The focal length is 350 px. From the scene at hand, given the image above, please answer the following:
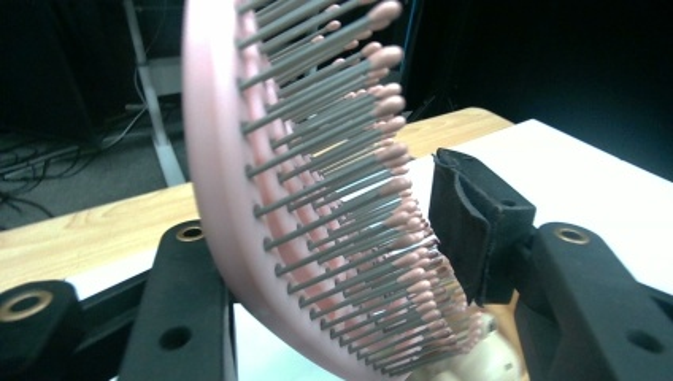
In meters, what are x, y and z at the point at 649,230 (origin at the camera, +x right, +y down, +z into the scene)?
(0.311, 0.040, 0.339)

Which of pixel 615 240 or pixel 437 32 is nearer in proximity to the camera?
pixel 615 240

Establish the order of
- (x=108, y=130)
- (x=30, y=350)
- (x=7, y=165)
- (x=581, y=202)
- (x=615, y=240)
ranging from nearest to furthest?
(x=30, y=350) < (x=615, y=240) < (x=581, y=202) < (x=7, y=165) < (x=108, y=130)

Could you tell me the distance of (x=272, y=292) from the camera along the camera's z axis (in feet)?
0.215

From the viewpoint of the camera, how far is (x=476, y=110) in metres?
0.588

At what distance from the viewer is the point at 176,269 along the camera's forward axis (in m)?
0.066

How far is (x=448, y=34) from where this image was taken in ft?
4.176

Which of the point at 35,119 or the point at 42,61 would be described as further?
the point at 35,119

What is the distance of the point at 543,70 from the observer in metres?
0.999

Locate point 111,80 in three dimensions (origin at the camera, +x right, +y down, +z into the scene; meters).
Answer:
(-0.857, -0.421, 1.303)

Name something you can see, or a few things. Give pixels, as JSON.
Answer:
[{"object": "brush", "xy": [318, 197]}]

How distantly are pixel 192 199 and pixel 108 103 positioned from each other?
4.307 feet

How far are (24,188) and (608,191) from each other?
1.763 m

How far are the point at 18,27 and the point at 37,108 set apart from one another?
11.24 inches

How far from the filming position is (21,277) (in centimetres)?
25.7

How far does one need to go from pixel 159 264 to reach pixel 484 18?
1379 mm

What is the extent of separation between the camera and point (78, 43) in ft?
3.931

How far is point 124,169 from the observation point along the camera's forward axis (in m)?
1.445
